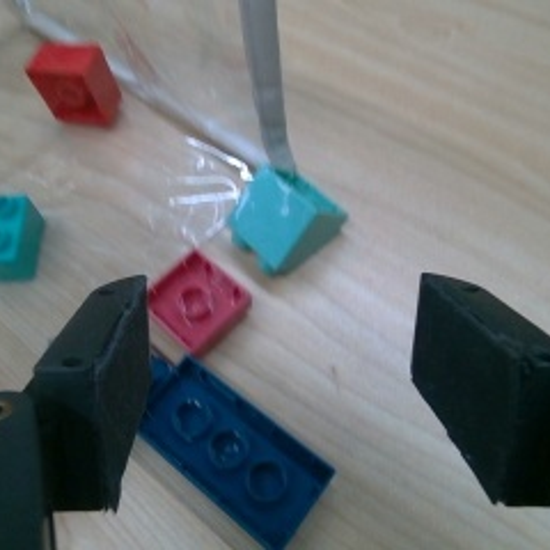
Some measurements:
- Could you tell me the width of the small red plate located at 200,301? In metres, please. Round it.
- 0.03 m
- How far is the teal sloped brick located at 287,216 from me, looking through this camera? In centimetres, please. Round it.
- 19 cm
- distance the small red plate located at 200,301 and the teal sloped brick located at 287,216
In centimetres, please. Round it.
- 5 cm
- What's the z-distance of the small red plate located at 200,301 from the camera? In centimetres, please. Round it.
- 19 cm
